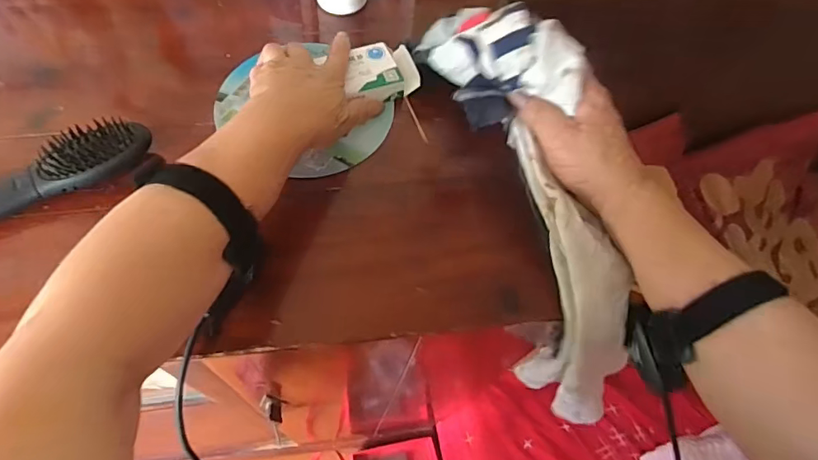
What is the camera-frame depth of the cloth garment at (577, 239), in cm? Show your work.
Edges: (473, 7), (595, 423)
Real size across the line of sight ~ 36.5 cm
Apparent size = sqrt((595 - 473)**2 + (423 - 7)**2) = 434 px
Focal length ~ 490 px
Depth = focal length * real size / apparent size = 490 * 36.5 / 434 = 41.2 cm
